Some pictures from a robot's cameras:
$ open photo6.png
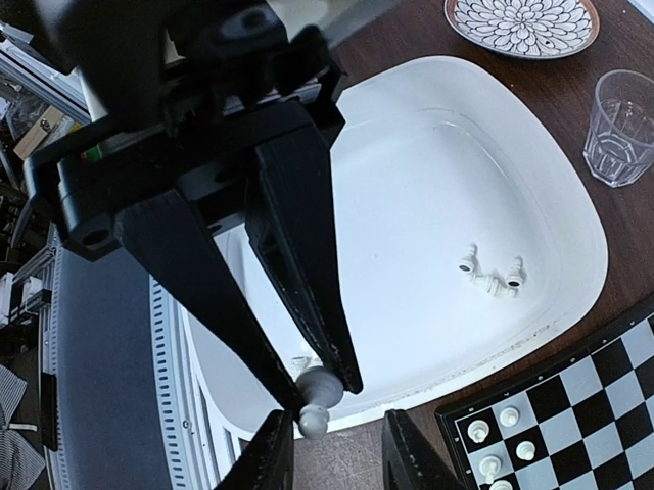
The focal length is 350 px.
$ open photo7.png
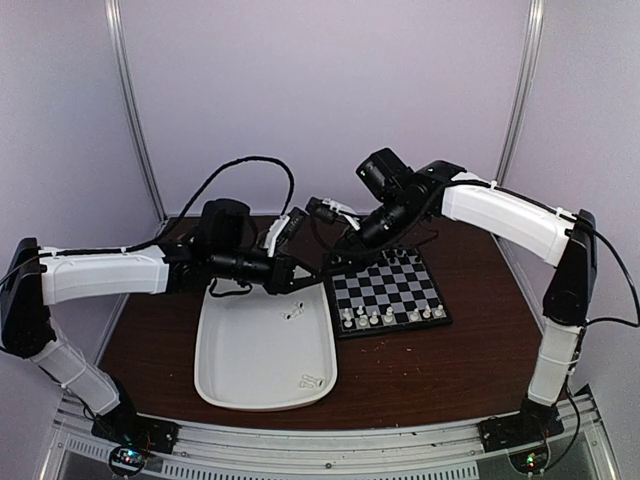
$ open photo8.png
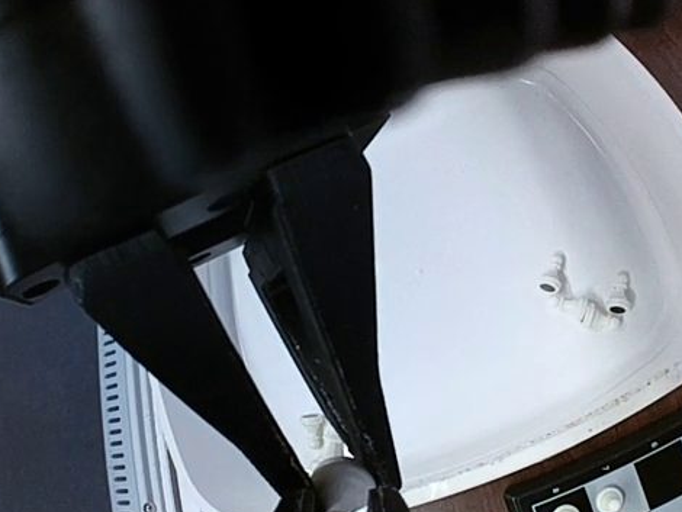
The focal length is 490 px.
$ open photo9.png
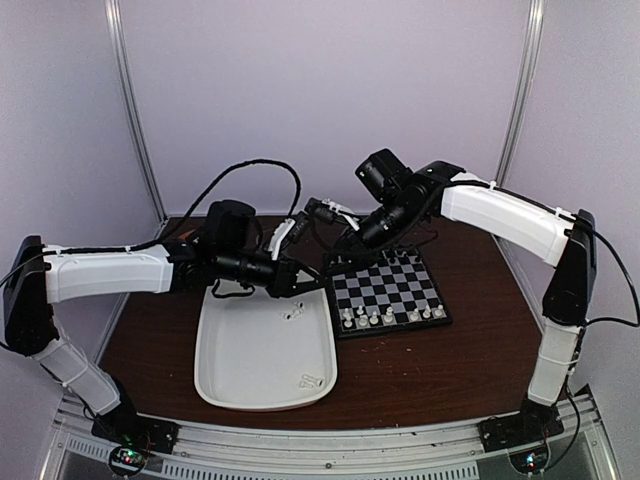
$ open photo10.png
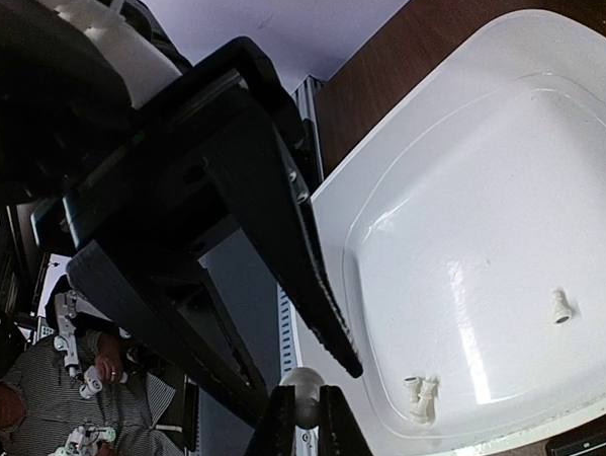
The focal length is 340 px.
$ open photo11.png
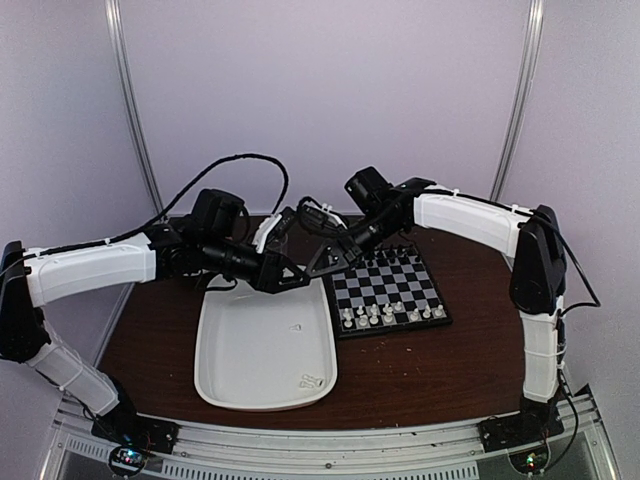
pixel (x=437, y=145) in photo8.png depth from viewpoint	0.359 metres.
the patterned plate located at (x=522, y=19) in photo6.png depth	0.349 metres.
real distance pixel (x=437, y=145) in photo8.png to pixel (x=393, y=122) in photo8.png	0.044 metres.
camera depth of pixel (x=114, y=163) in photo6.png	0.071 metres.
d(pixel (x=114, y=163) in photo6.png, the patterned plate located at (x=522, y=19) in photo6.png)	0.500 metres.
